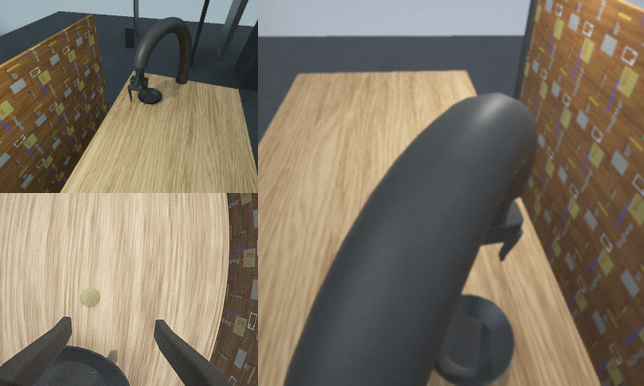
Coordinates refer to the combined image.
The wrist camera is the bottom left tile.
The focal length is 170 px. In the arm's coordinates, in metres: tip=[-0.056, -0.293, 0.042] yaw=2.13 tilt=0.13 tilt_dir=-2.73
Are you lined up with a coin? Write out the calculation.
Coin: pixel (90, 297)
Where the gripper would land: (112, 310)
Offset right in the image ≈ -0.029 m
Offset up in the image ≈ 0.017 m
Image right, in the arm's axes = (cos(yaw), sin(yaw)) = (cos(2.13), sin(2.13)) = (-0.531, 0.848)
Image up, in the arm's axes = (-sin(yaw), cos(yaw)) = (-0.848, -0.531)
Move = offset right * image right + offset up * image up = -0.029 * (-0.531, 0.848) + 0.017 * (-0.848, -0.531) = (0.001, -0.034) m
Target = tip + move = (-0.056, -0.293) + (0.001, -0.034) = (-0.055, -0.327) m
Length of the move = sqrt(0.001^2 + (-0.034)^2) = 0.034 m
Lined up (within 0.02 m)? 0.034 >= 0.02, so no
